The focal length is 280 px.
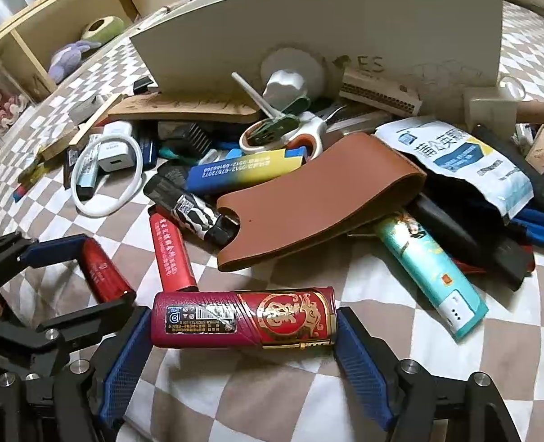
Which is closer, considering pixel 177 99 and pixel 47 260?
pixel 47 260

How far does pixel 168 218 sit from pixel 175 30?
157 mm

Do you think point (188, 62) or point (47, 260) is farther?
point (188, 62)

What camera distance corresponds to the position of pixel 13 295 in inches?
6.87

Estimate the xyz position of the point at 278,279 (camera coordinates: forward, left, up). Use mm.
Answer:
(139, -3, -30)

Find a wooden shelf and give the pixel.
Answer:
(30,36)

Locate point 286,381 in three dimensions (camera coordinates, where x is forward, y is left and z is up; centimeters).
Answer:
(10.7, -0.8, -7.0)

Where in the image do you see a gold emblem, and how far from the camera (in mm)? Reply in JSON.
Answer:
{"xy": [281, 316], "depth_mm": 101}

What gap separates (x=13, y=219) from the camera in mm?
239

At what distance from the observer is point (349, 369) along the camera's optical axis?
9.2 cm

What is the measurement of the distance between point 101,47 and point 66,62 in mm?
172

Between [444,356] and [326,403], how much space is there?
5.6 centimetres

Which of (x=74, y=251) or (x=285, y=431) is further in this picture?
(x=74, y=251)

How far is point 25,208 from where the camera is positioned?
245 millimetres

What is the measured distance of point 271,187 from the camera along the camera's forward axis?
0.142m

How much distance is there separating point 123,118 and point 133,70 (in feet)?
1.046

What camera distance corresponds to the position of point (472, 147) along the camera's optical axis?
12.8cm

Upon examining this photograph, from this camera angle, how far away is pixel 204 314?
101 mm

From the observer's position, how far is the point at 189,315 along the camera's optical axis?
0.330 feet
